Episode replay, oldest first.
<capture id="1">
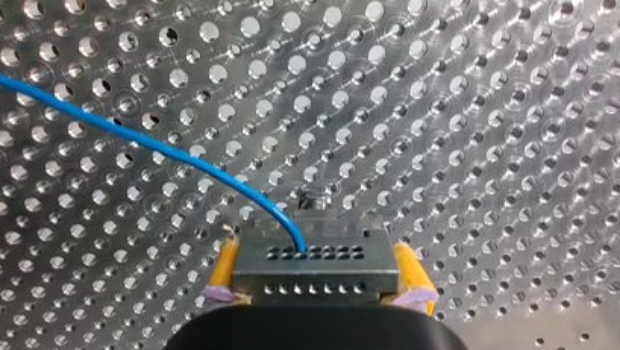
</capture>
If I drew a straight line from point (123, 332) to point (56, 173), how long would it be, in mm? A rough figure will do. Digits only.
116
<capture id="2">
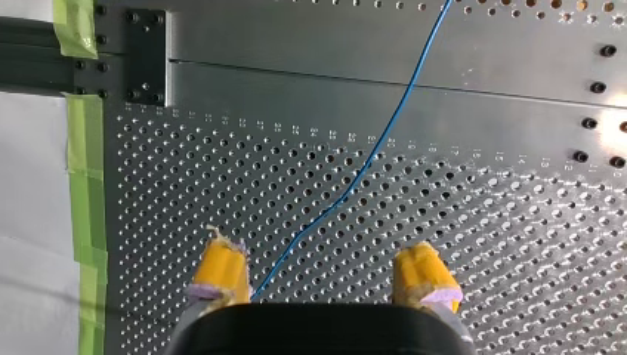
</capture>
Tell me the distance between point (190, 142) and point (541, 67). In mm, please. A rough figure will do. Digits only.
358
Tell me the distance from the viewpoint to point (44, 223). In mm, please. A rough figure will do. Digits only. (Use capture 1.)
266
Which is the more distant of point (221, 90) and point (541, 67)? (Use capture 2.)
point (221, 90)
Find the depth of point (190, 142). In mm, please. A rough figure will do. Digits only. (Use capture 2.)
497
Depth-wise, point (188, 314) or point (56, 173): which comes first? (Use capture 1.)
point (56, 173)
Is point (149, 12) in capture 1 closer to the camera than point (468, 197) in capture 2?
Yes
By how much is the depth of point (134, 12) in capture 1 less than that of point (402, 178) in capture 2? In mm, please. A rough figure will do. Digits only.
223
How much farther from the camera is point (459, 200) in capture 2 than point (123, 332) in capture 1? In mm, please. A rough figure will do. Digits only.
133
